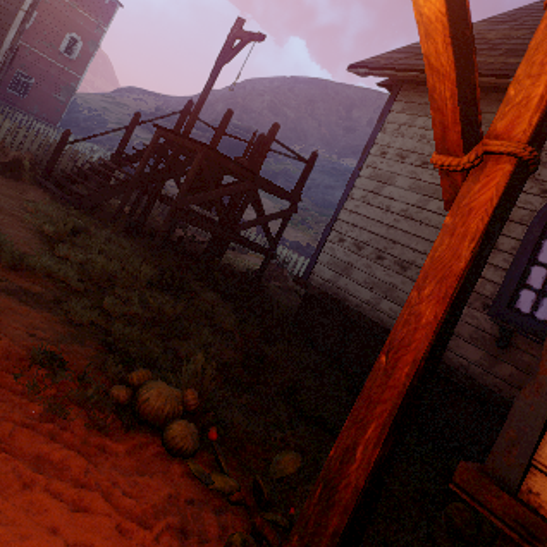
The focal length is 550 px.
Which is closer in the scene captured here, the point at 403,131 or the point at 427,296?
the point at 427,296

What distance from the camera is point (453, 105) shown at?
1.93 metres

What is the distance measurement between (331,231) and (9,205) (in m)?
5.45

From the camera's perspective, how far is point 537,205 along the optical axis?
7.29 m

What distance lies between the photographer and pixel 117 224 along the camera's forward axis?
422 inches

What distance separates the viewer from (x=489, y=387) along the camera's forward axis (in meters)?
7.16

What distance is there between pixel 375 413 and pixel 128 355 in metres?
3.24

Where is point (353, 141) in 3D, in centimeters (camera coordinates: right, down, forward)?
(1058, -1778, 7161)

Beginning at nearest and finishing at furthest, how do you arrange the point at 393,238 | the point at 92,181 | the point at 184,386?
the point at 184,386 → the point at 393,238 → the point at 92,181

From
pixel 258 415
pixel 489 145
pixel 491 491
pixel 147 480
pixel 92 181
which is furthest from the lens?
pixel 92 181

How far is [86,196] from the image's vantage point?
1139 centimetres

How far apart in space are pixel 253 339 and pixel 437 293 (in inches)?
154

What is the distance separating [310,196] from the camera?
52494 mm

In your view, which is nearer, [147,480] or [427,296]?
[427,296]

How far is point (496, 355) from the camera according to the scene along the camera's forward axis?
7.19 m

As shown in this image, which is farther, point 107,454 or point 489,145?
point 107,454

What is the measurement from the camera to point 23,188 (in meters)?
10.6

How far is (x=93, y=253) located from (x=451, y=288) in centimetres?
668

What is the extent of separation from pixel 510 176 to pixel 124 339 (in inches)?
153

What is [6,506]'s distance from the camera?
100 inches

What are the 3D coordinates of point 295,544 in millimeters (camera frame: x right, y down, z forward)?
(75, 972, 2192)

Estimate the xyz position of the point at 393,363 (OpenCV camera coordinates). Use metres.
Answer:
(0.44, 0.31, 2.11)

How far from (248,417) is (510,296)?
13.4 feet
